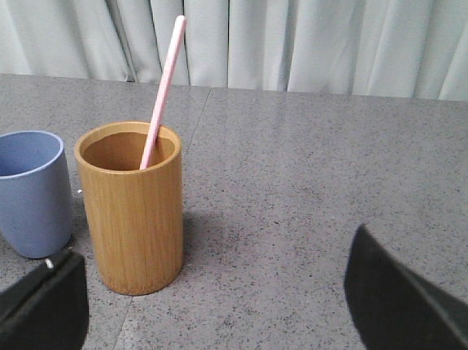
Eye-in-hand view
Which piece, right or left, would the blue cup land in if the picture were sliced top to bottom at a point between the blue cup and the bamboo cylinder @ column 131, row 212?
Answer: left
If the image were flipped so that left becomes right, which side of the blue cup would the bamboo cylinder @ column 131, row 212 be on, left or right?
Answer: left
